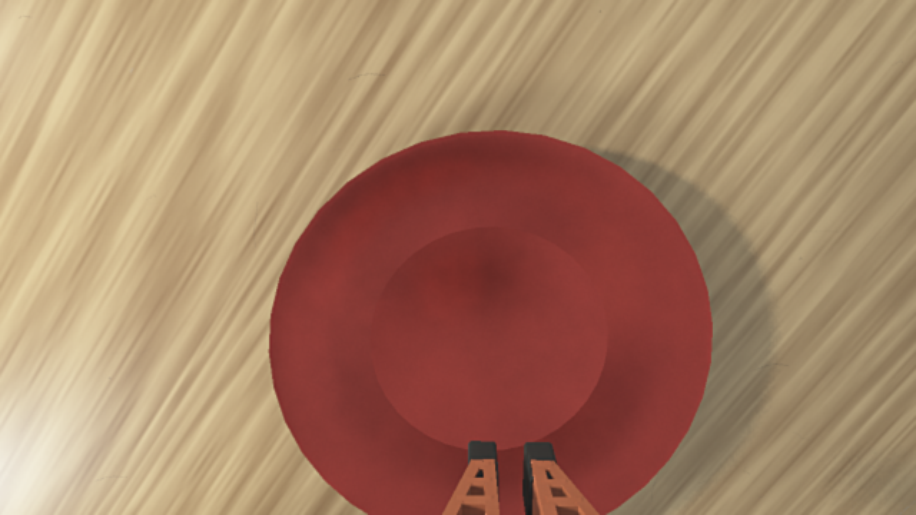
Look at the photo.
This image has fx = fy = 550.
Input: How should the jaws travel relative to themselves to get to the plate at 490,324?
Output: left: 3 mm / up: 15 mm / forward: 91 mm
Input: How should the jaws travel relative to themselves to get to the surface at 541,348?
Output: right: 22 mm / up: 3 mm / forward: 92 mm
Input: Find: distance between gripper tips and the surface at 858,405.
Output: 213 mm
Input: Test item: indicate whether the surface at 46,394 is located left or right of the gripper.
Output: left
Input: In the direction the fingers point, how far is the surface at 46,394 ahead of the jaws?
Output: 86 mm
